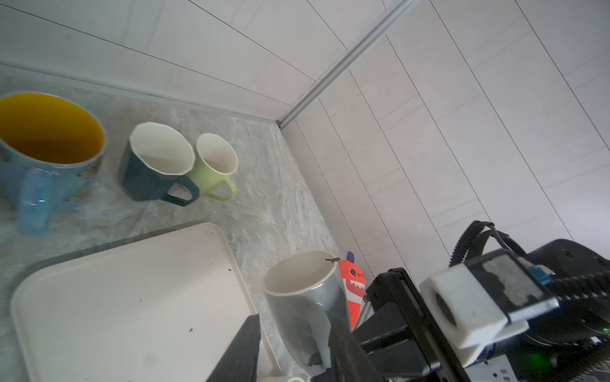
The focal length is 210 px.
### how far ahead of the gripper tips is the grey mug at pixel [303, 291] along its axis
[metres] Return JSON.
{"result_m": 0.068}

